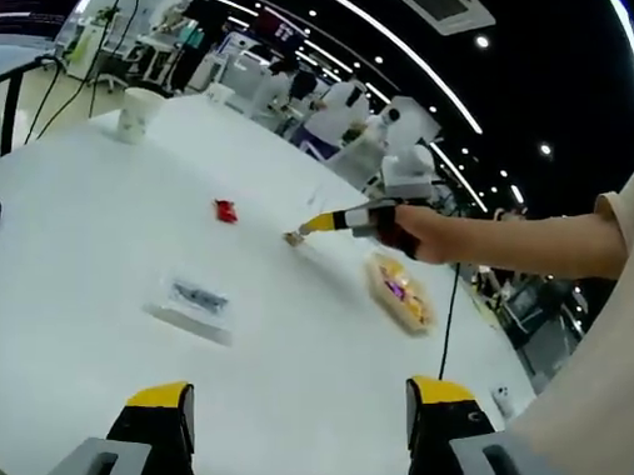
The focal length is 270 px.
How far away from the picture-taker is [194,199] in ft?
1.138

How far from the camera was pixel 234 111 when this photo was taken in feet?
3.167

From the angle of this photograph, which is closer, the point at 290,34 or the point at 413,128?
the point at 290,34

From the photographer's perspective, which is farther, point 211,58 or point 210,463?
point 211,58

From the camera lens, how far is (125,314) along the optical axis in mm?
166

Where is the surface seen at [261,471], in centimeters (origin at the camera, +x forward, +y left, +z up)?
(13.6, 3.7, -17.4)

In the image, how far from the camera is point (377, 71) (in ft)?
16.423

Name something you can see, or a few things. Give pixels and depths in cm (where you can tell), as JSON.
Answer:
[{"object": "clear packet", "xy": [190, 300]}, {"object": "candy", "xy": [295, 238], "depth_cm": 43.5}, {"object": "container", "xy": [400, 295]}]

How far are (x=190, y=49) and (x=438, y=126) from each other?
5.046 meters

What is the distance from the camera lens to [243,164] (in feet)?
1.849

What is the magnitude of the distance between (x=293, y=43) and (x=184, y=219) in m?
2.883

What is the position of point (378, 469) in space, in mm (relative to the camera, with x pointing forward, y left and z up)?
(191, -71, -237)

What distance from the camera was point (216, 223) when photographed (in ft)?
1.116

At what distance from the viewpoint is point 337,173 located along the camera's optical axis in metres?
1.941

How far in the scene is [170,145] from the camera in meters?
0.421

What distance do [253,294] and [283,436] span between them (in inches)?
6.23

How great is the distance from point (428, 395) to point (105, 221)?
305mm

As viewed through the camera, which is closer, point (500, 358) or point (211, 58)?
point (500, 358)
